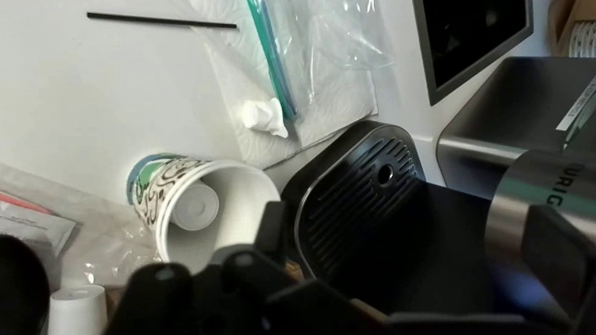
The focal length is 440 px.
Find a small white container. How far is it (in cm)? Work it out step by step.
Location: (260, 116)
Endpoints: (241, 121), (283, 117)
Size in pixels = sqrt((283 - 241)^2 + (121 - 117)^2) = 42 px
Real size ≈ 4.1 cm
Distance from the camera = focal length * real size / size in pixels = 440 * 4.1 / 42 = 43.0 cm
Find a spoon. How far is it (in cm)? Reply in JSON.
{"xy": [2, 302], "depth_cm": 29.9}
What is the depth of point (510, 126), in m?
0.573
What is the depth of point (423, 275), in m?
0.482
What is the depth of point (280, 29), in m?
0.418
